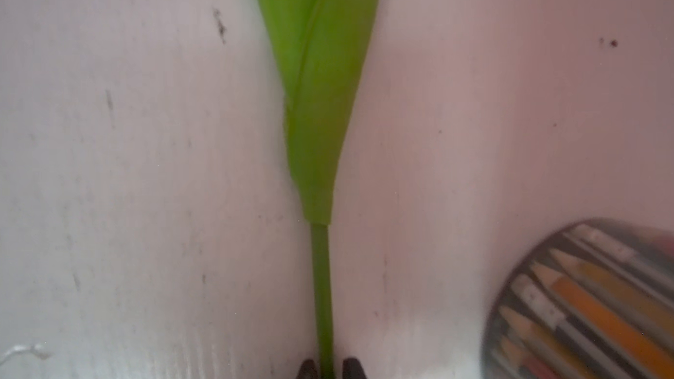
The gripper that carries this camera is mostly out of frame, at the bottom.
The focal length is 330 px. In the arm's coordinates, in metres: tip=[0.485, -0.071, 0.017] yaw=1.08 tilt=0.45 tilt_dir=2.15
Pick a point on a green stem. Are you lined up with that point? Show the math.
Green stem: at (320, 231)
Where the gripper would land: (330, 375)
Error right in the image ≈ -0.004 m
Error up in the image ≈ 0.041 m
Image right, in the arm's axes = (cos(yaw), sin(yaw)) = (cos(1.08), sin(1.08)) = (0.471, 0.882)
Image up, in the arm's axes = (-sin(yaw), cos(yaw)) = (-0.882, 0.471)
Move = error right × image right + error up × image up = -0.004 × (0.471, 0.882) + 0.041 × (-0.882, 0.471) = (-0.038, 0.016) m
New position = tip + move = (0.485, -0.071) + (-0.038, 0.016) = (0.447, -0.055) m
Length of the move = √((-0.038)² + 0.016²) = 0.041 m
Lined up (within 0.02 m)? 0.041 ≥ 0.02, so no
